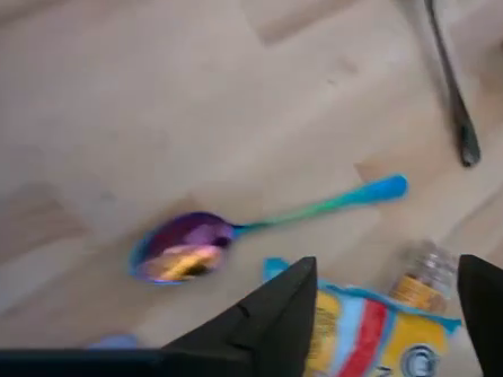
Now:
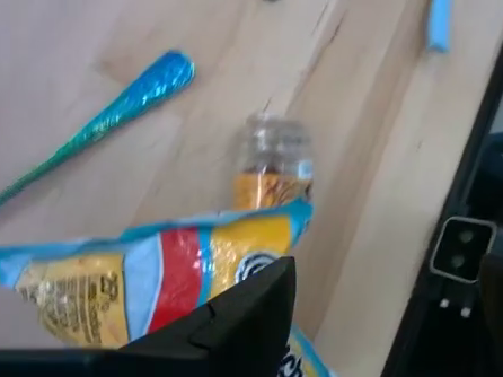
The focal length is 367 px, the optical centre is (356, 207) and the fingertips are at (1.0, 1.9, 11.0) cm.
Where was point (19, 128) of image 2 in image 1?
[303, 183]
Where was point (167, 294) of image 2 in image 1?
[361, 344]
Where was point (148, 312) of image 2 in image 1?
[348, 351]
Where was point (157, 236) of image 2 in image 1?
[362, 299]
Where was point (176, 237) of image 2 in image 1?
[373, 306]
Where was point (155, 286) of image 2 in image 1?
[355, 334]
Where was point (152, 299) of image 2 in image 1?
[352, 344]
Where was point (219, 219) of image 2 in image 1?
[404, 308]
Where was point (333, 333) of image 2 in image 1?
out of view
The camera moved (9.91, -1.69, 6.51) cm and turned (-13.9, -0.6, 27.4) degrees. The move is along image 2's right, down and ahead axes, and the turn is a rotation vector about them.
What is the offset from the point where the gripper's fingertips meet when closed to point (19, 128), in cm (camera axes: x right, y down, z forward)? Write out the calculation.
Same point in image 1: (303, 183)
Lens distortion: small
Without the rotation = (303, 183) rotated by (13.9, 0.6, -27.4) degrees = (278, 122)
Shift in x = 278 - 19 = 259 px
Pixels from centre = 278 - 356 = -78 px
Depth = (focal length * move right - pixels from centre * move ahead) / shift = (367 * 9.91 - (-78) * 6.51) / 259 = (3636.97 - (-507.78)) / 259 = 4144.75 / 259 = 16.0 cm
Right of the camera: about -14.9 cm
Down from the camera: about -3.5 cm
From the fingertips = (right, down, depth) - fingertips = (-14.9, -3.5, 16.0) - (1.0, 1.9, 11.0) = (-15.9, -5.4, 5.0) cm
If I closed now, would that point be between the fingertips? no
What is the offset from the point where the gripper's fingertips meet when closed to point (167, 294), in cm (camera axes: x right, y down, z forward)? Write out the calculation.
Same point in image 1: (361, 344)
Lens distortion: small
Without the rotation = (361, 344) rotated by (13.9, 0.6, -27.4) degrees = (403, 235)
Shift in x = 403 - 167 = 236 px
Pixels from centre = 403 - 356 = 47 px
Depth = (focal length * move right - pixels from centre * move ahead) / shift = (367 * 9.91 - 47 * 6.51) / 236 = (3636.97 - 305.97) / 236 = 3331 / 236 = 14.1 cm
Right of the camera = (x - centre x) * depth / focal length = (167 - 356) * 14.1 / 367 = -7.3 cm
Down from the camera = (y - centre y) * depth / focal length = (294 - 207) * 14.1 / 367 = 3.3 cm
From the fingertips = (right, down, depth) - fingertips = (-7.3, 3.3, 14.1) - (1.0, 1.9, 11.0) = (-8.3, 1.4, 3.1) cm
If I closed now, would that point be between the fingertips? no
